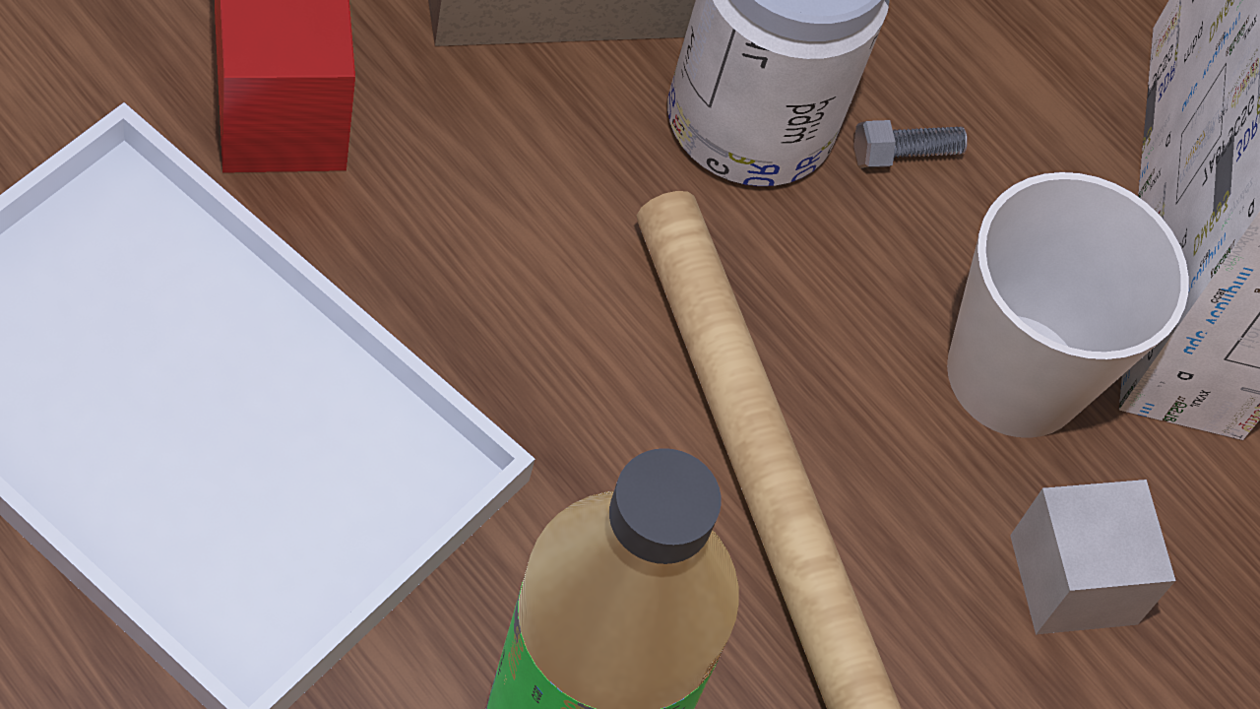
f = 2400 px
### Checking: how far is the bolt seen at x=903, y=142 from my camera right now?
991 mm

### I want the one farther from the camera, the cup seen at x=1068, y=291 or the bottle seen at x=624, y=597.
the cup

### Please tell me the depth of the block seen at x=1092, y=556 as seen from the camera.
878 mm

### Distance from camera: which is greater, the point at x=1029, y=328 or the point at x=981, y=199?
the point at x=981, y=199

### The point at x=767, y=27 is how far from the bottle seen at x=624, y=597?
285 mm

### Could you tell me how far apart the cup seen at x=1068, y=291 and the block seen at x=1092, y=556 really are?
123 mm

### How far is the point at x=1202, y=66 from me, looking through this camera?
958 mm

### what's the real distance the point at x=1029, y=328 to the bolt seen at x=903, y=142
149 mm

